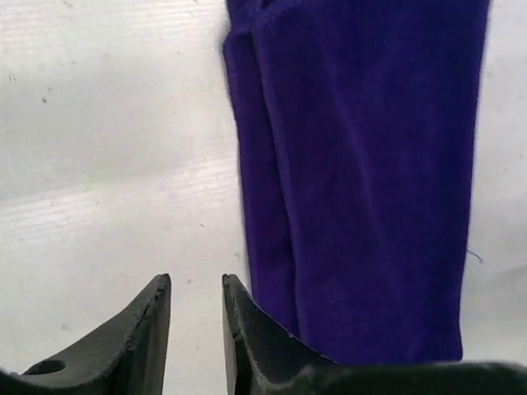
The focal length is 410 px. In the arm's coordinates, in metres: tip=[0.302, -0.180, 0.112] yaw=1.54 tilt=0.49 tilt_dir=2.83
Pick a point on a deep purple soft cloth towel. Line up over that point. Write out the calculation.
Deep purple soft cloth towel: at (352, 57)
Going straight down, the gripper lands at: (178, 191)
Gap right in the image ~ 0.101 m
Gap up in the image ~ 0.076 m
Image right, in the arm's axes = (cos(yaw), sin(yaw)) = (cos(1.54), sin(1.54)) = (0.031, 1.000)
Image up, in the arm's axes = (-sin(yaw), cos(yaw)) = (-1.000, 0.031)
Move = gap right * image right + gap up * image up = 0.101 * (0.031, 1.000) + 0.076 * (-1.000, 0.031) = (-0.073, 0.103) m
New position = tip + move = (0.302, -0.180) + (-0.073, 0.103) = (0.229, -0.077) m
Distance to move = sqrt((-0.073)**2 + 0.103**2) = 0.126 m
Lined up before the move (within 0.02 m)? 0.126 >= 0.02, so no
